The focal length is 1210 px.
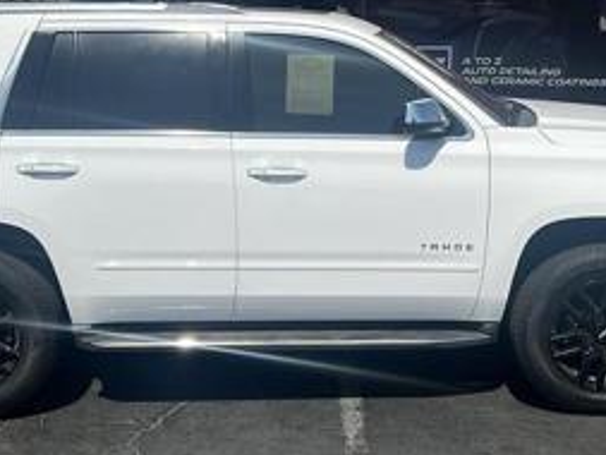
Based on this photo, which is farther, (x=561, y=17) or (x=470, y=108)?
(x=561, y=17)

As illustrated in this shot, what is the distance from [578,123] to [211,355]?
2.45 metres

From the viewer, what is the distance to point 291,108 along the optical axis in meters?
5.80

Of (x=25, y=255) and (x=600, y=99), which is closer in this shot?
(x=25, y=255)

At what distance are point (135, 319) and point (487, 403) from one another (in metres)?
1.81

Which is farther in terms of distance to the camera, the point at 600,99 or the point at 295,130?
the point at 600,99

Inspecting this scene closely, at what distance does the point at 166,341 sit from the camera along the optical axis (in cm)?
573

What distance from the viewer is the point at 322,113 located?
19.0 feet

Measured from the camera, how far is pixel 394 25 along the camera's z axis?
1283 cm

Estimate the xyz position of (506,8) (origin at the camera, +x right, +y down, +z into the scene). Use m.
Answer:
(2.16, -2.32, 12.68)

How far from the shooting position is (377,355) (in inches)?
266

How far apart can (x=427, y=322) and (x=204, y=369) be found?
4.84 feet

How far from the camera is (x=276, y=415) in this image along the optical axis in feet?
19.5

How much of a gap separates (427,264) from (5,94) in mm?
2164

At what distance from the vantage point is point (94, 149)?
5.68 meters

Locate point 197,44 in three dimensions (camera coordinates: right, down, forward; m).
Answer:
(-0.51, -0.89, 5.83)

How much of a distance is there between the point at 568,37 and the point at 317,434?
822cm

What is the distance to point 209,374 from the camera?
21.8ft

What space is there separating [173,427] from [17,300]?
3.12 ft

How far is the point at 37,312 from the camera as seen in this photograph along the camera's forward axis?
5.73m

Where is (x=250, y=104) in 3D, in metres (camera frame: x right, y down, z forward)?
(-0.25, -0.59, 5.78)
